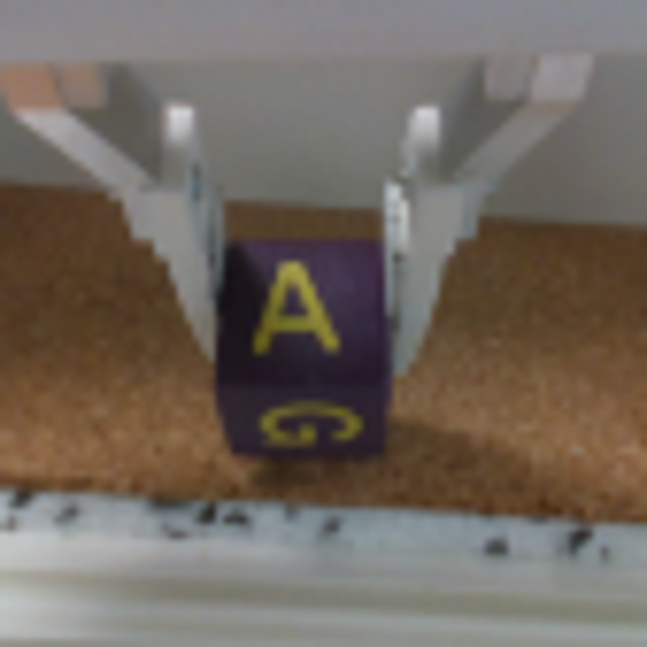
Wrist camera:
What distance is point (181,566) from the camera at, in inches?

About 7 inches.

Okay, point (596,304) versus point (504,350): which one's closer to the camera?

Point (504,350).

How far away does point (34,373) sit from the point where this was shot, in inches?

About 9 inches.

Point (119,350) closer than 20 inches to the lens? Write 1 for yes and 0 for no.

1

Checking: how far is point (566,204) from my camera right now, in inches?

About 18 inches.

